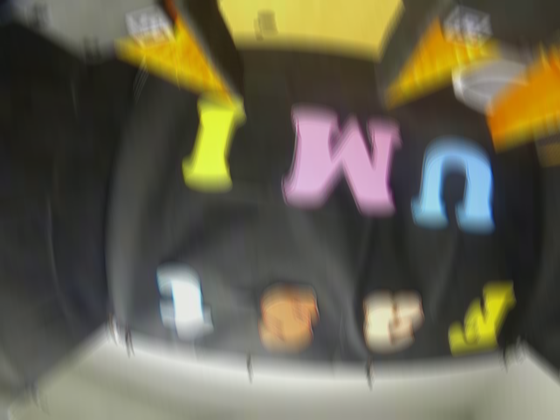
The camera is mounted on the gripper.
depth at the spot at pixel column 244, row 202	38.9 inches.
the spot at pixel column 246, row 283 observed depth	41.5 inches.
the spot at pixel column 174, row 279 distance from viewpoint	41.8 inches.
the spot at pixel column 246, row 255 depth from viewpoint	40.5 inches.
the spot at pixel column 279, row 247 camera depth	40.1 inches.
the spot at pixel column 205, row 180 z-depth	38.7 inches.
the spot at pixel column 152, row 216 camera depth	40.3 inches.
